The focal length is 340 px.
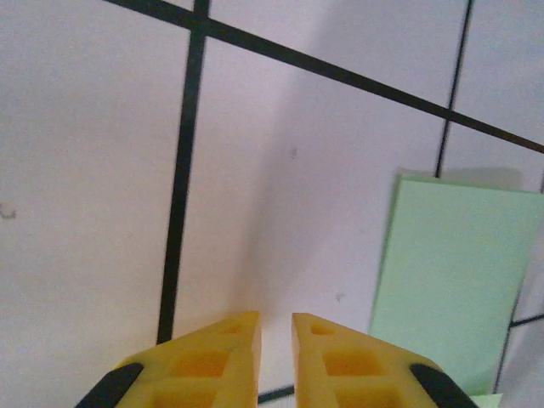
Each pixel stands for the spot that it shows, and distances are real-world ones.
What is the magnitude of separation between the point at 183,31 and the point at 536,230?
0.694ft

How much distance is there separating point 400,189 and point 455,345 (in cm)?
9.5

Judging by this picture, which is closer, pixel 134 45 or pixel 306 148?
pixel 134 45

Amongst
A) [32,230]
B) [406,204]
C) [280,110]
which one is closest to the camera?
[32,230]

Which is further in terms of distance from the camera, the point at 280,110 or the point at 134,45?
the point at 280,110

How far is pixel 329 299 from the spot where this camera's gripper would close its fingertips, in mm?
25

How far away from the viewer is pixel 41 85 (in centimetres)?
6.2

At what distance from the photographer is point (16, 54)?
59mm

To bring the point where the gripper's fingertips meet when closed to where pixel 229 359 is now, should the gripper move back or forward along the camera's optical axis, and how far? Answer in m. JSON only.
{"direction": "back", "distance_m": 0.027}

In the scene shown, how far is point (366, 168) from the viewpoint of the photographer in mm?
110

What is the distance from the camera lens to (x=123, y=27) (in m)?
0.067

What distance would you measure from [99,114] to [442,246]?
0.441ft

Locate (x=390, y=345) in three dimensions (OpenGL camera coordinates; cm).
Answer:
(2.5, -3.0, -7.1)

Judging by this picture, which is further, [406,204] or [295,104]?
[406,204]

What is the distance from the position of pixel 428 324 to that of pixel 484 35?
121mm

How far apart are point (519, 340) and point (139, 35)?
0.253 m

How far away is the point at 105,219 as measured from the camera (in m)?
0.072

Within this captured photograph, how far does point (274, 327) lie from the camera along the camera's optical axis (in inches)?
3.98

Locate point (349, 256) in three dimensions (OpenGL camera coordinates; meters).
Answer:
(0.027, -0.017, -0.112)

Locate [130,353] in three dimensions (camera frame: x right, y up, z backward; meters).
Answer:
(-0.033, -0.035, -0.079)

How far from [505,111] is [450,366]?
0.123 meters

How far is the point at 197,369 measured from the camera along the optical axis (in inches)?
2.84

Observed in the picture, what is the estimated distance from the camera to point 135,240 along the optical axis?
0.248 ft

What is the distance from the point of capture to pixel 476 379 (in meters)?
0.181

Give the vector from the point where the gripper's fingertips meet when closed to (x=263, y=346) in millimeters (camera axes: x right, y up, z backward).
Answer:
(-4, -8, -6)

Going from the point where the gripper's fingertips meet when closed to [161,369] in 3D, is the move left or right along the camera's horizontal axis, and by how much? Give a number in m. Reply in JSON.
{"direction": "left", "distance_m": 0.022}

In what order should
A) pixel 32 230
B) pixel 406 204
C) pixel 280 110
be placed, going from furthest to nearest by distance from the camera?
pixel 406 204
pixel 280 110
pixel 32 230
